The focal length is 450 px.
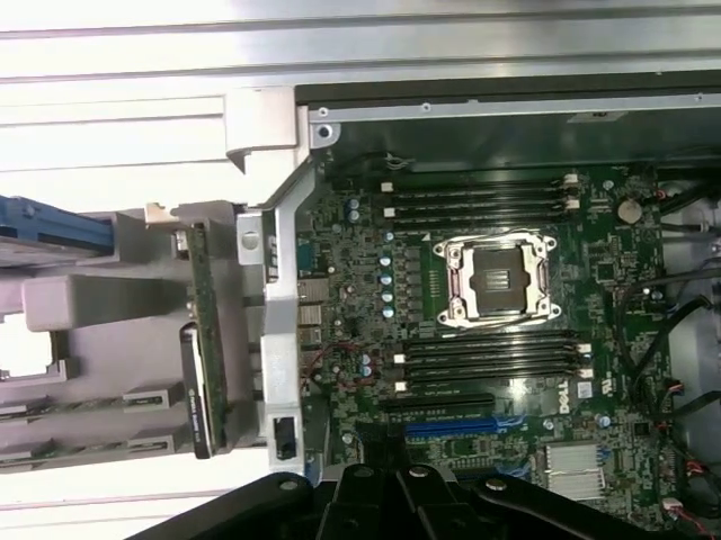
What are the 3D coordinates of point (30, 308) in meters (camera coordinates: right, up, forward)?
(-0.173, -0.018, 0.231)

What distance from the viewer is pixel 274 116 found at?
21.2cm

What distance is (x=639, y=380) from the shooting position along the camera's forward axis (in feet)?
1.165

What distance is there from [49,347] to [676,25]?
59.9cm

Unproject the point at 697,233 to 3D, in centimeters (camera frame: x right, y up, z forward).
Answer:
(29.7, 3.7, 38.5)

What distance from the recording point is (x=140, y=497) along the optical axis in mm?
373

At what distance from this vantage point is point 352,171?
344 mm

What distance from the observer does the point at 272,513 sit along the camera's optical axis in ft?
0.301

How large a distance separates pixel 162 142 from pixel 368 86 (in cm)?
24.3

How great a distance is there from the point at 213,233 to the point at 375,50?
213 millimetres

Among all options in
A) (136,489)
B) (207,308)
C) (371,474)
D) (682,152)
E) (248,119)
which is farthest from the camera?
(136,489)

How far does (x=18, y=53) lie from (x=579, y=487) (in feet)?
1.962

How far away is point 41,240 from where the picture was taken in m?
0.262

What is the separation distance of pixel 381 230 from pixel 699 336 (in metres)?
0.292

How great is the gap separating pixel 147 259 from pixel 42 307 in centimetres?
14.0

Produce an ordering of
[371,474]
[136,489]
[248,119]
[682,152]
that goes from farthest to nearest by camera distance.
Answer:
[136,489]
[682,152]
[248,119]
[371,474]

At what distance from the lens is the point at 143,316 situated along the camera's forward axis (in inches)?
12.98

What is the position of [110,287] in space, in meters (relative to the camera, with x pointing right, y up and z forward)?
(-0.156, -0.008, 0.277)

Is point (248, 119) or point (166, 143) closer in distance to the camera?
point (248, 119)

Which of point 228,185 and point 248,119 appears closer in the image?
point 248,119

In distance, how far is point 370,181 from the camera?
365 mm

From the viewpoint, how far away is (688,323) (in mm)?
380
